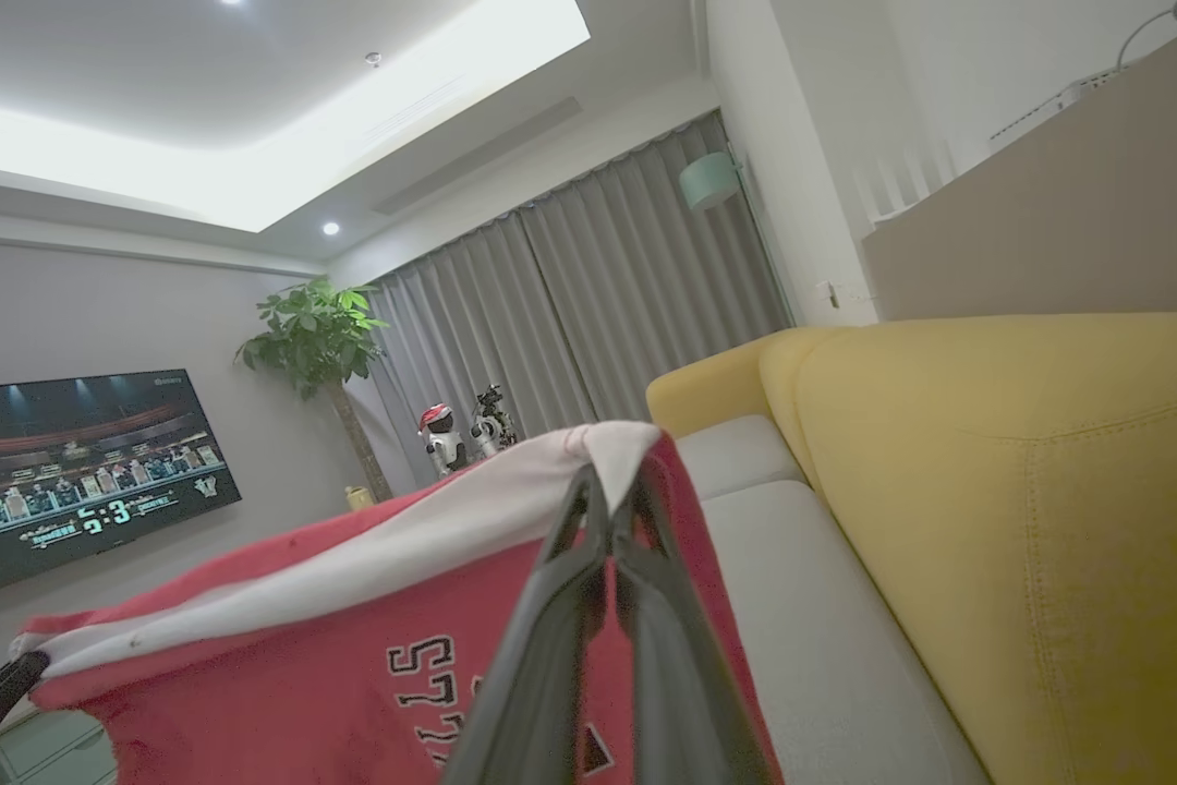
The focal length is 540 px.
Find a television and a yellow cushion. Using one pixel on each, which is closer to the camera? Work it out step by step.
Television: at (65, 465), depth ≈ 202.4 cm
Yellow cushion: at (1058, 454), depth ≈ 36.8 cm
Compare the depths: 36.8 < 202.4
Closer to the camera: yellow cushion
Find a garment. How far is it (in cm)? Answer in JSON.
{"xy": [288, 668], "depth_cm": 17.0}
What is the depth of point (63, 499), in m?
1.985
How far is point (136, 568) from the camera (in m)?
2.205
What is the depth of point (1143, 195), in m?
0.503
